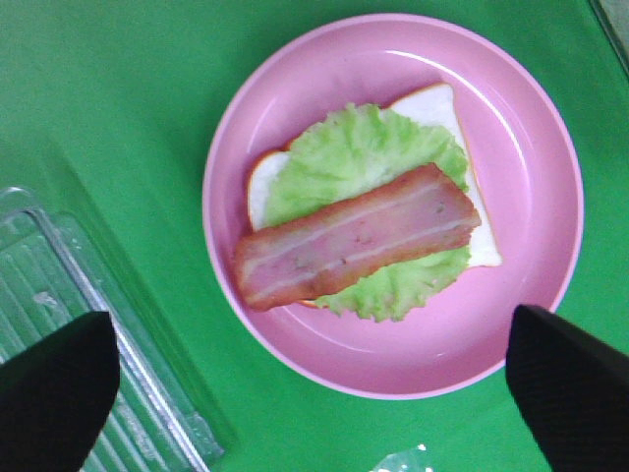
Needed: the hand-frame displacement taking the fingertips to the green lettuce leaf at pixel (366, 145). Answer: 3.2 centimeters right / 1.4 centimeters up / 16.0 centimeters forward.
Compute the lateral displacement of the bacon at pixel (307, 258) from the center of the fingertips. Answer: 0.1 centimeters left.
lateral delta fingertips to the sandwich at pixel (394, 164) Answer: 4.8 centimeters right.
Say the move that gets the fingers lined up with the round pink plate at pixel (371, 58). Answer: 3.6 centimeters right / 5.7 centimeters up.
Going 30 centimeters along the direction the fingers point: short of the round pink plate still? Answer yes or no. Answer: No.
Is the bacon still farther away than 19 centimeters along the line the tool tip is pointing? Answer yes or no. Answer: No.
